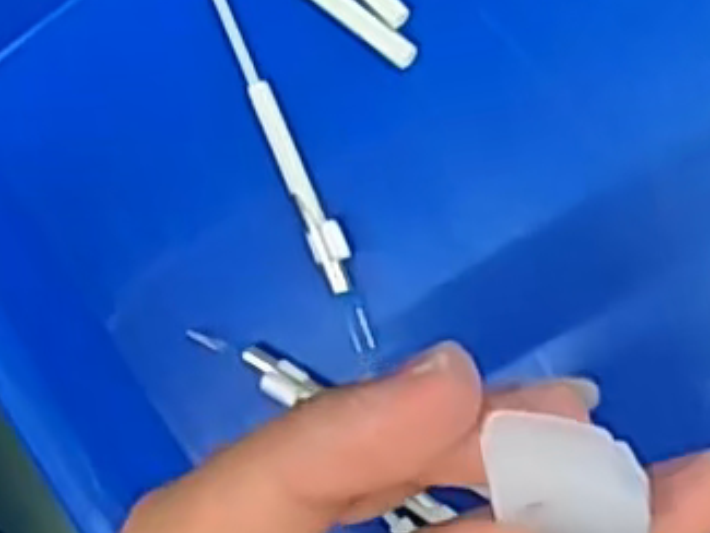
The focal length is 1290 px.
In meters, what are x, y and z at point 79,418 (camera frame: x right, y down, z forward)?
(-0.057, 0.032, 0.269)

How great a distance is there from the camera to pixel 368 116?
0.273m

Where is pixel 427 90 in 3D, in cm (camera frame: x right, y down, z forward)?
(1.5, -3.7, 27.1)

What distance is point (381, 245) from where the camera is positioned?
272 mm

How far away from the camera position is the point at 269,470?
0.508ft

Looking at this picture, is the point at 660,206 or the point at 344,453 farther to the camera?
the point at 660,206

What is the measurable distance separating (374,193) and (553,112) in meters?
0.041

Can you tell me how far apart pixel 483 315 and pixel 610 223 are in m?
0.032

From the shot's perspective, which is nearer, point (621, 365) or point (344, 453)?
point (344, 453)

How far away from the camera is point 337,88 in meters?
0.274

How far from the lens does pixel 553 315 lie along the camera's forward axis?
10.45 inches

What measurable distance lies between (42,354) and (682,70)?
144 millimetres

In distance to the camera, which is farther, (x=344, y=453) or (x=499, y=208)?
(x=499, y=208)

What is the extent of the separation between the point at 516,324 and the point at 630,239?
0.096 feet

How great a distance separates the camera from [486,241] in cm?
26.9

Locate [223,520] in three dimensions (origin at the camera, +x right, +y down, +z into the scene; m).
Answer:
(-0.016, 0.031, 0.159)

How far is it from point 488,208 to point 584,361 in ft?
0.124

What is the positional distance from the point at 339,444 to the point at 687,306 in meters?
0.130

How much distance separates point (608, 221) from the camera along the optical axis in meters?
0.264

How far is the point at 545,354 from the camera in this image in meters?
0.263

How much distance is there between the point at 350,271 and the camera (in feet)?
0.893
